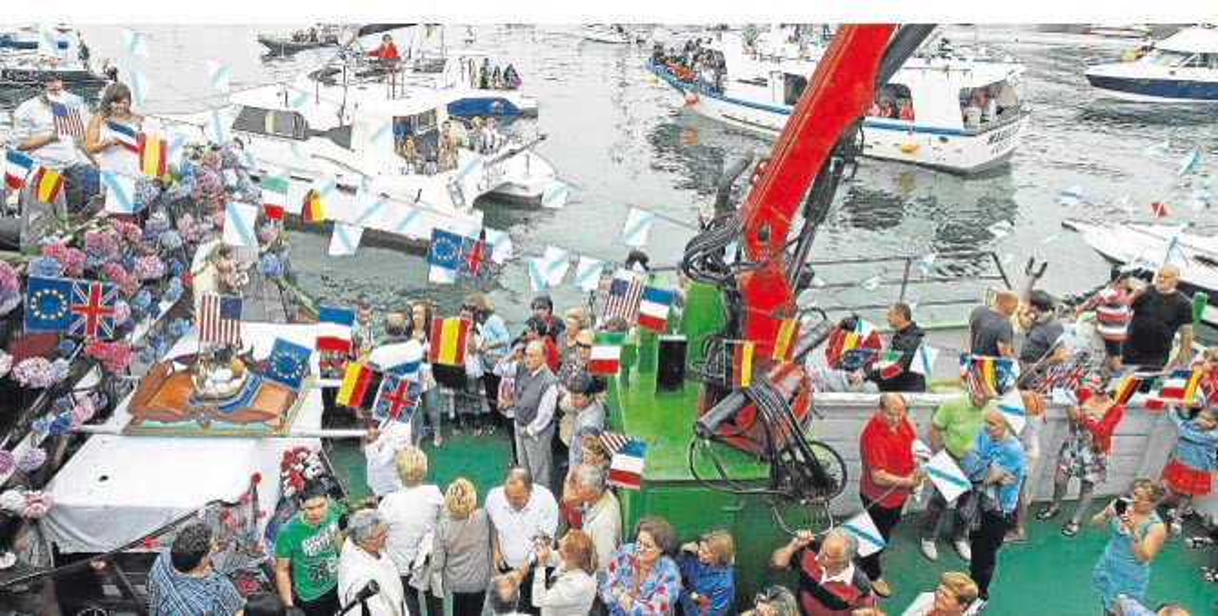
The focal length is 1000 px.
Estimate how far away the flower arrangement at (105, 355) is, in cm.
693.0
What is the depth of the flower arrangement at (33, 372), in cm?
607.8
